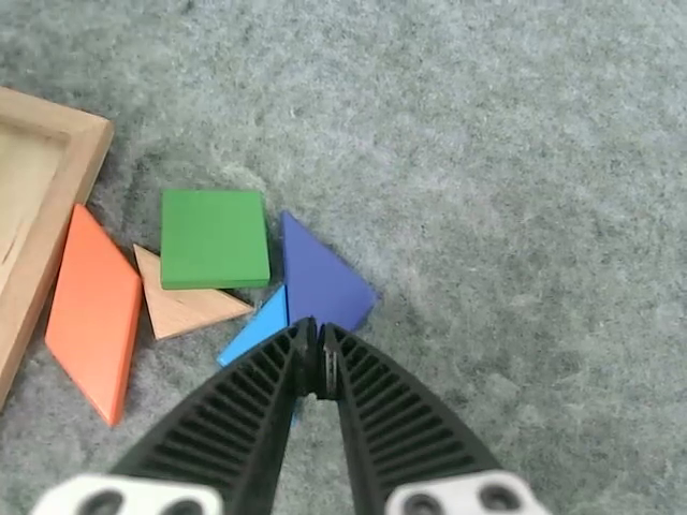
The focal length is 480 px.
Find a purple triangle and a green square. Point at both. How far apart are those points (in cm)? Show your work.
Purple triangle: pixel (325, 290), depth ≈ 17.4 cm
Green square: pixel (213, 227), depth ≈ 16.8 cm
Gap in the image plane ≈ 4.4 cm
Depth gap = 17.4 − 16.8 = 0.6 cm
Distance = √(gap in the image plane² + depth gap²) = √(4.4² + 0.6²) = 4.4 cm
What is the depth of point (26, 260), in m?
0.158
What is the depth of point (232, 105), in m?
0.194
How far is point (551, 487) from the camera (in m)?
0.176
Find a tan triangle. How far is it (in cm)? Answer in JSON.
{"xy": [179, 311], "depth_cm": 16.4}
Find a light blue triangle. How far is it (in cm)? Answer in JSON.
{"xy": [271, 319], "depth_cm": 16.8}
